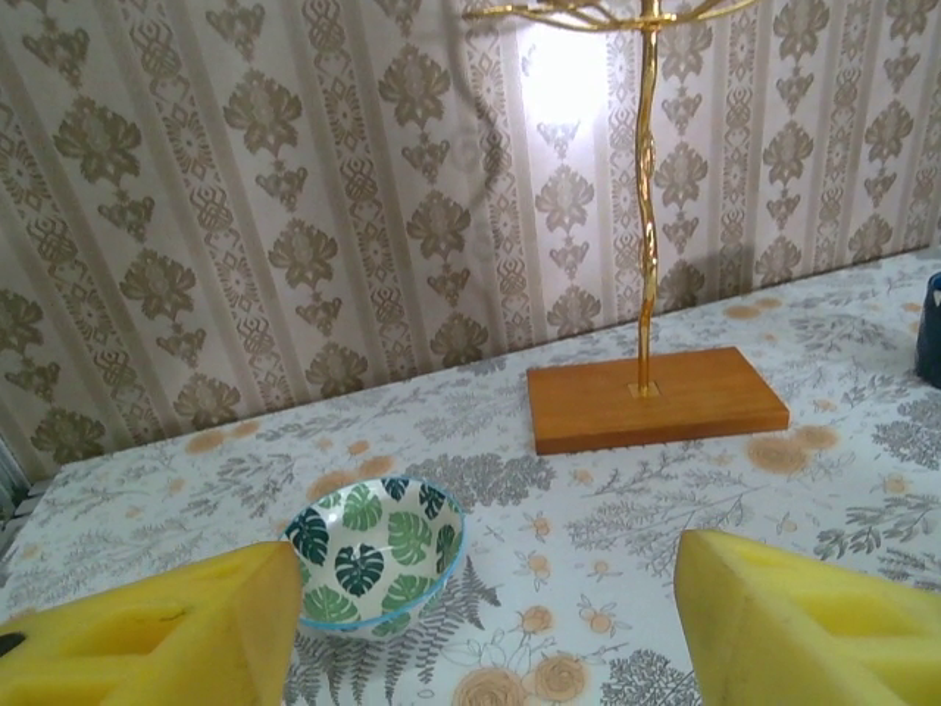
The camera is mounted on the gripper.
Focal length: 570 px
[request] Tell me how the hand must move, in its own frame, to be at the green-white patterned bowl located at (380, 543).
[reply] Left: 7.1 cm; down: 22.7 cm; forward: 23.7 cm
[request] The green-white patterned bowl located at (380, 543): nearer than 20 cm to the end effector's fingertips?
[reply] No
